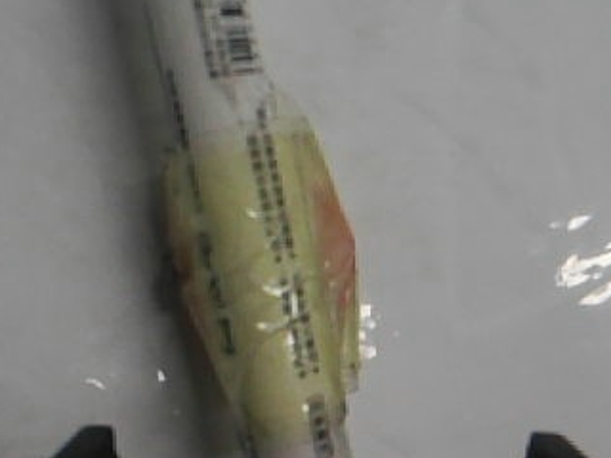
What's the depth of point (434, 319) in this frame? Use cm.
17.2 cm
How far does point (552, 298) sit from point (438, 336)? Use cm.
2.6 cm
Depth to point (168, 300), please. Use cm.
15.6 cm
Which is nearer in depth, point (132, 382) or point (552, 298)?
Point (132, 382)
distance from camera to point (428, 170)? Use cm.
17.2 cm
